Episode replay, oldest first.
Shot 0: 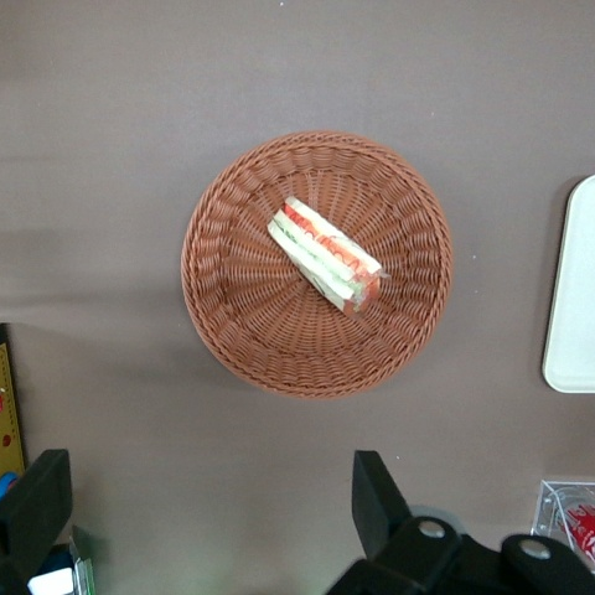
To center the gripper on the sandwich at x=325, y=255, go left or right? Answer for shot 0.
Hmm, right.
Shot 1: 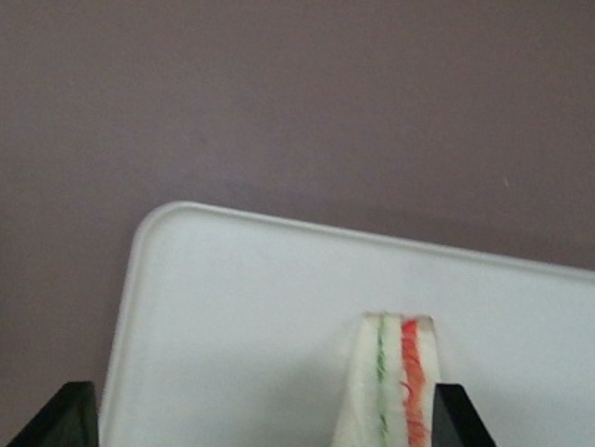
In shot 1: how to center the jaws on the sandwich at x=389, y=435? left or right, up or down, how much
About 6 centimeters right and 12 centimeters down.
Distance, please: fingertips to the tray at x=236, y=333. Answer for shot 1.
Around 23 centimeters to the tray at x=236, y=333.
